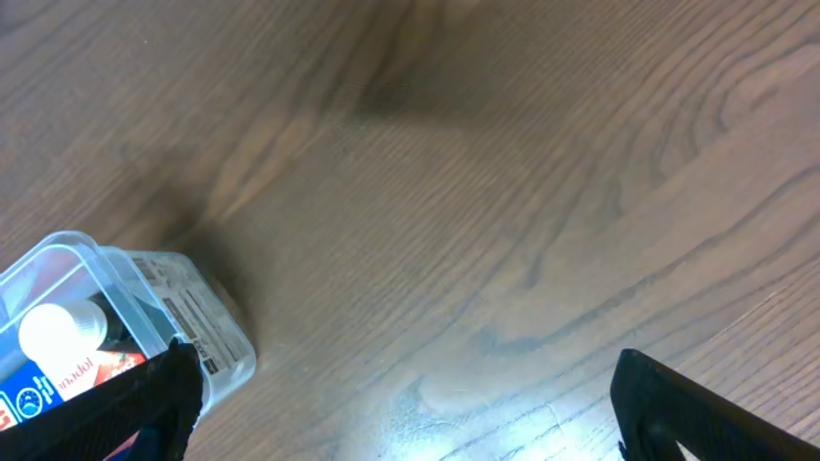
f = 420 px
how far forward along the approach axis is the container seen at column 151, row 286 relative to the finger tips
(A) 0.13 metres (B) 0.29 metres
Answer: A
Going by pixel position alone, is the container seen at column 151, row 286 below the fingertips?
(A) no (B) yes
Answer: A
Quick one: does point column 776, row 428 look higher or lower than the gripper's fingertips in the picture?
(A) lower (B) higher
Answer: A
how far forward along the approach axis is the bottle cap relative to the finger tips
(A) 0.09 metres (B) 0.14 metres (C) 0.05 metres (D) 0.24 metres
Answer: A
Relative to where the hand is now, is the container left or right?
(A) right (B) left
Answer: B
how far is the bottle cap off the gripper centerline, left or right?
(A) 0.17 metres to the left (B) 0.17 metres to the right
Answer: A
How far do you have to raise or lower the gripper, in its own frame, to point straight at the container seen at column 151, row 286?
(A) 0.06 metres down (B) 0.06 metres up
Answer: A
